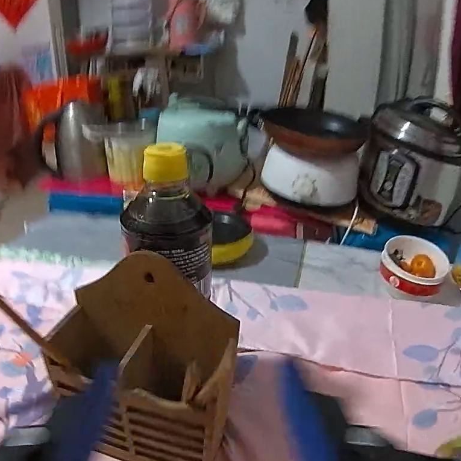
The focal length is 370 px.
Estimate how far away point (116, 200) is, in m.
0.895
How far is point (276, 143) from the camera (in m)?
0.756
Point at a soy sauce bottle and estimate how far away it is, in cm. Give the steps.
Location: (164, 220)
Opposite edges: (120, 220), (211, 220)
Span in pixels = 211 - 120 = 91 px
Physical span ≈ 7.3 cm
Depth = focal length * physical span / span in pixels = 370 * 7.3 / 91 = 29.7 cm
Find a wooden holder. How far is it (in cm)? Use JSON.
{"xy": [144, 318], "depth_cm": 30.0}
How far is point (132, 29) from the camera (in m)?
1.710
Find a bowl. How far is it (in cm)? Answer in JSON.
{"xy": [402, 283], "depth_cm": 50.6}
